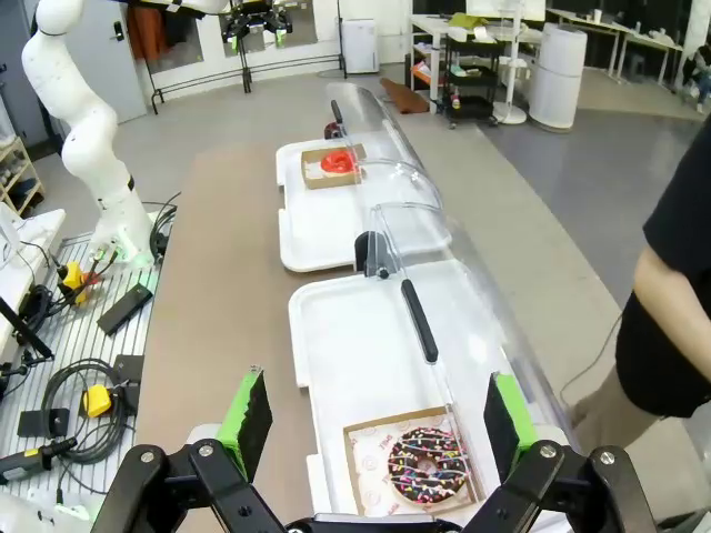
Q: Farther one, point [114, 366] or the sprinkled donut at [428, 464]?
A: point [114, 366]
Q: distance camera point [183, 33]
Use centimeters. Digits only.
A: 339.9
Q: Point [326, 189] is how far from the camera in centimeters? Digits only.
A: 85.9
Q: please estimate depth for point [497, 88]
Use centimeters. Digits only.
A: 305.9
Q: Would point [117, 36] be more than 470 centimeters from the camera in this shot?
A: No
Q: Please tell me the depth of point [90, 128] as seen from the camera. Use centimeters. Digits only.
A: 72.5
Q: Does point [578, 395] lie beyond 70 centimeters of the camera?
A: Yes
